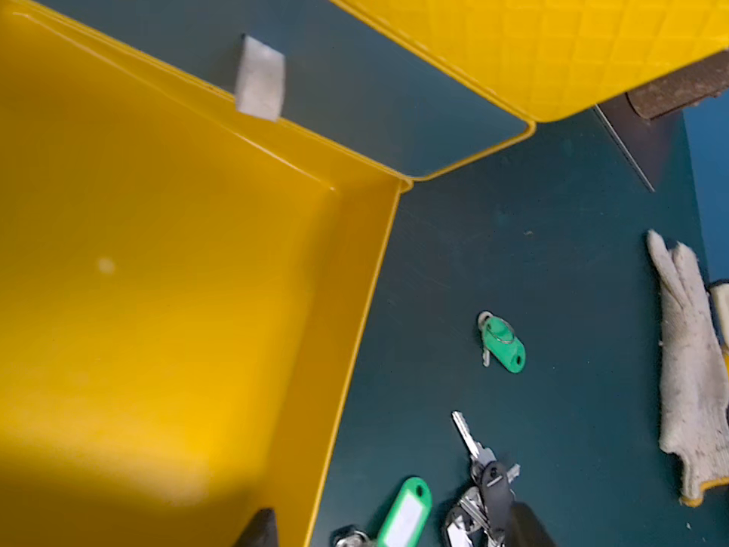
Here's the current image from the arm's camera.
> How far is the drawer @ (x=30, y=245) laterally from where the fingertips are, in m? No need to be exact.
0.15 to the left
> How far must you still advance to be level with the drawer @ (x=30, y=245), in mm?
118
